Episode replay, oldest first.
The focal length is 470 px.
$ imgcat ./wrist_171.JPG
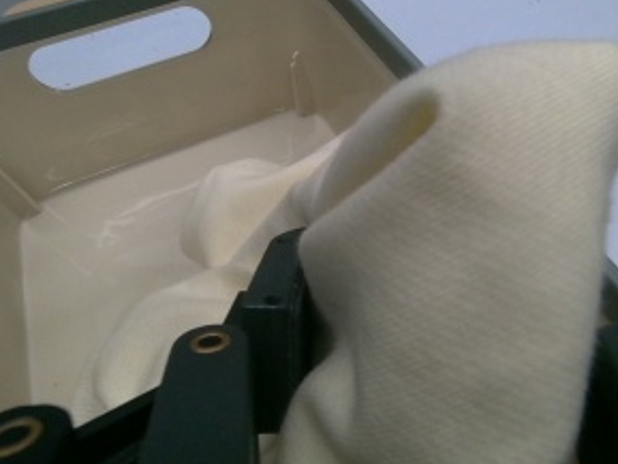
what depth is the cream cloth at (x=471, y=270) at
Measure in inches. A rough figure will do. 2 inches
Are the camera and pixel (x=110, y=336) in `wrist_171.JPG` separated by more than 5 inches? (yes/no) yes
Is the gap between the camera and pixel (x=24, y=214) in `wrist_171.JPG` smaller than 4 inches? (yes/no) no
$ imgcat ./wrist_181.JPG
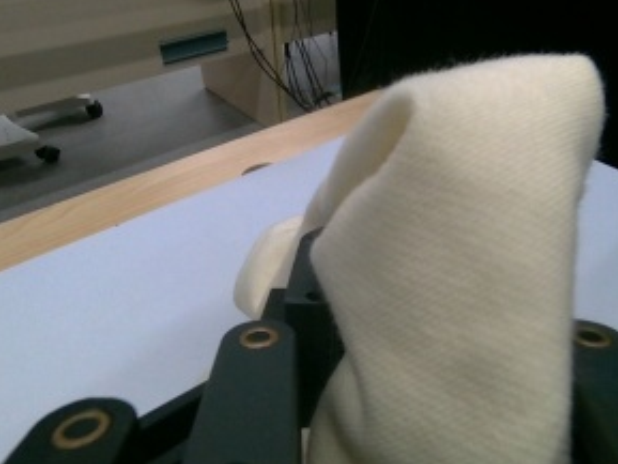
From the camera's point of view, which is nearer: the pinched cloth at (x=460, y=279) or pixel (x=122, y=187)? the pinched cloth at (x=460, y=279)
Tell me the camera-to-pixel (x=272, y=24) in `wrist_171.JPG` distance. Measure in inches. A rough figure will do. 9 inches
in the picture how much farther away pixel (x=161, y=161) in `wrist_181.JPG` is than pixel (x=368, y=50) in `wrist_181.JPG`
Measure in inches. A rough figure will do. 9 inches
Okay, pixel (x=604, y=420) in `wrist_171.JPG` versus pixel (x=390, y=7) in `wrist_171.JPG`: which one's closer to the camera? pixel (x=604, y=420) in `wrist_171.JPG`
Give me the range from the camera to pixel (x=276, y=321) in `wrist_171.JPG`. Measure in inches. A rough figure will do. 3 inches
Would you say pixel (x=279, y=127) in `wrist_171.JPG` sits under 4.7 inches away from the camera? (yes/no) no
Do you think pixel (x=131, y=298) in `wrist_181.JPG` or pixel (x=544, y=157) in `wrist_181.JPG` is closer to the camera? pixel (x=544, y=157) in `wrist_181.JPG`
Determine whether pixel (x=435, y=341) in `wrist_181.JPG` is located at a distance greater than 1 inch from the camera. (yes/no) yes
